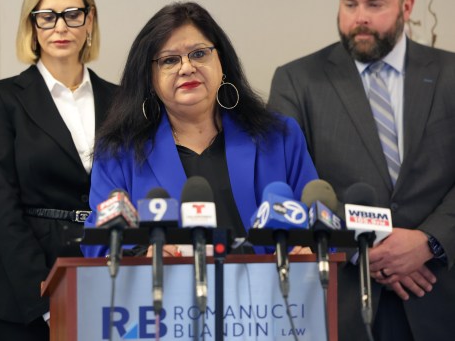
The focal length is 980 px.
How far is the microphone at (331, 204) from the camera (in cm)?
231.8
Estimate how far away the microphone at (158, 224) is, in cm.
224.2
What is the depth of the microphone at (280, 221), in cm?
228.9
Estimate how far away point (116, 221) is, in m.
2.213
